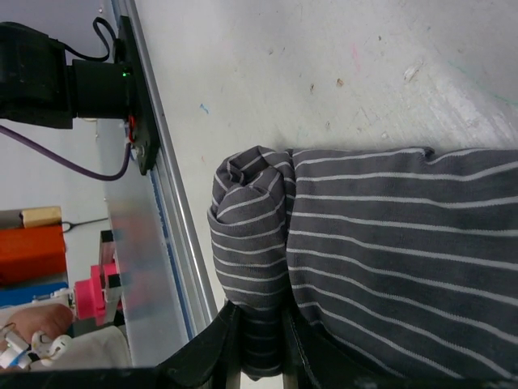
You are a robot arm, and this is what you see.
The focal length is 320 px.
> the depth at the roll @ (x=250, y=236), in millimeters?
I'd estimate 112mm.
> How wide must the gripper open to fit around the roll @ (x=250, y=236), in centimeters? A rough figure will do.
Close to 3cm.
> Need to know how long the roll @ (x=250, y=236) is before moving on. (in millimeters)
Roughly 83mm.
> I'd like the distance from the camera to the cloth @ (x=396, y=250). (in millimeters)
Its depth is about 86mm.
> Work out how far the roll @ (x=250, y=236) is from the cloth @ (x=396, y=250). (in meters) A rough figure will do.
Close to 0.05m.
